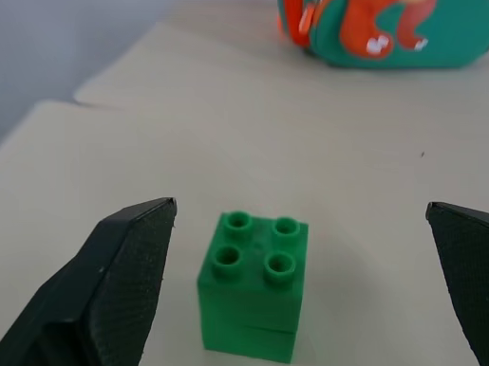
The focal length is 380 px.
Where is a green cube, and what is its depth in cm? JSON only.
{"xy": [253, 286], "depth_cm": 10.9}
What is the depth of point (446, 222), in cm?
9.2
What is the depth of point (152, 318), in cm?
8.2
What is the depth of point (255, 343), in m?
0.121
